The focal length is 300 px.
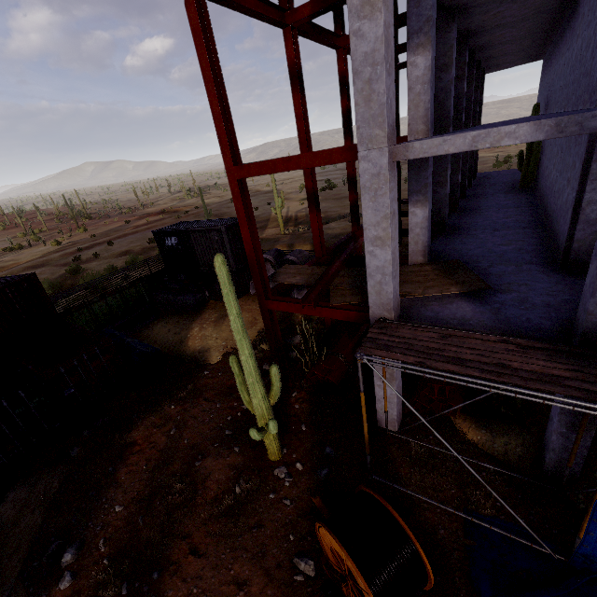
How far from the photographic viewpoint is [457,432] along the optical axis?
8672mm

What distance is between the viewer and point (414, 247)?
33.7 feet

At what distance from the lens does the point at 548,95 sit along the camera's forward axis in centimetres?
1631

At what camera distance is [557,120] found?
4.62 meters

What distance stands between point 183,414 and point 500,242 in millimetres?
13546

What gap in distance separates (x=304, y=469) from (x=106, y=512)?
5.58m

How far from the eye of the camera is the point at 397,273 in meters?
7.29

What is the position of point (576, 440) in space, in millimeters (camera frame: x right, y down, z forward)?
(5724, 2925, 6137)

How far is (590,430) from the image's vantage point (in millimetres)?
6098

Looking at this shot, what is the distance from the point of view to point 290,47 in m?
9.62

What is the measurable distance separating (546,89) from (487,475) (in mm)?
22670

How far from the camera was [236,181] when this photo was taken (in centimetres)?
813

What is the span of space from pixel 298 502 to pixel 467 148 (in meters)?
8.81

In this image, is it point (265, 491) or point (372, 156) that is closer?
point (372, 156)

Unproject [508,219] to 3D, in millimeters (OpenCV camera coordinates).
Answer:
(9568, -3585, 13578)

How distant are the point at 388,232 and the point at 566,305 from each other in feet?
15.1

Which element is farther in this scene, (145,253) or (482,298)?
(145,253)

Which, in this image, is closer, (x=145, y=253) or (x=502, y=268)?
(x=502, y=268)

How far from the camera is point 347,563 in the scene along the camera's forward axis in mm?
4934

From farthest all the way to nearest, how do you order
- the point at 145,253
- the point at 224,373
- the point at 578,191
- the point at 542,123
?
the point at 145,253 → the point at 224,373 → the point at 578,191 → the point at 542,123

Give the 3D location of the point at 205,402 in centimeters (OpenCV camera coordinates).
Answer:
(-360, 403, 1156)

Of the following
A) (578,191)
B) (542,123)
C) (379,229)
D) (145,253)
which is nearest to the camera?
(542,123)

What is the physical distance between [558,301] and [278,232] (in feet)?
136
